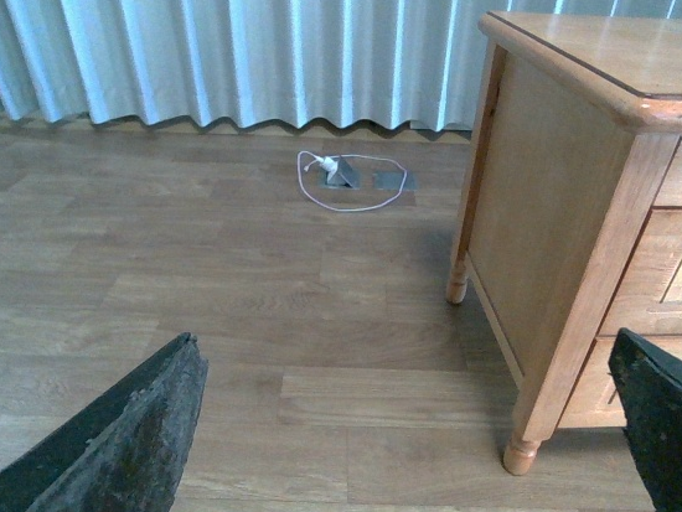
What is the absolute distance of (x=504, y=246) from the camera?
69.5 cm

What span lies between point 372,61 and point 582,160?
4.337ft

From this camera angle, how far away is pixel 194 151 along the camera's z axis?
1.607 m

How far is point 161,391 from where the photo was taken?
0.082 metres

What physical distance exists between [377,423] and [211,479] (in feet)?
0.801

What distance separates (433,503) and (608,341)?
1.006 feet

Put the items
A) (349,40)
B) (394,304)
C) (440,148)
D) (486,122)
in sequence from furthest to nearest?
(440,148), (349,40), (394,304), (486,122)

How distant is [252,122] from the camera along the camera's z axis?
1718mm

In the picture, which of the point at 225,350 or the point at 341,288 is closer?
the point at 225,350

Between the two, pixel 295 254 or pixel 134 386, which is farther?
pixel 295 254

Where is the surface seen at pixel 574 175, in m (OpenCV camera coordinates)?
(0.225, -0.078, 0.469)

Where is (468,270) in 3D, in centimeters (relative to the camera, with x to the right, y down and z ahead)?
(23.3, 2.7, 90.2)

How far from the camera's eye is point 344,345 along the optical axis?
875 mm

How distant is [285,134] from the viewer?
1.751 meters

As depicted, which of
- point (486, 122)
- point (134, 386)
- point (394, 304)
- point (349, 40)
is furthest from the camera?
point (349, 40)

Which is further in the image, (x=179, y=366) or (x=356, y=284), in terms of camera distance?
(x=356, y=284)

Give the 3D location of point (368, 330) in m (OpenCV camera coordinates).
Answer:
(0.051, 0.136, 0.908)

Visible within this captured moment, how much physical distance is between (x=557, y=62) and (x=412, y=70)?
1.281 metres

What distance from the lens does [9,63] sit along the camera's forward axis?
63.31 inches

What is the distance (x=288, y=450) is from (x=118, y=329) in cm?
41.2

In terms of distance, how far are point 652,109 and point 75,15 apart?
5.404 feet

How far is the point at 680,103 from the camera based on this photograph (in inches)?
13.95

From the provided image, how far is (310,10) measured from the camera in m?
1.523
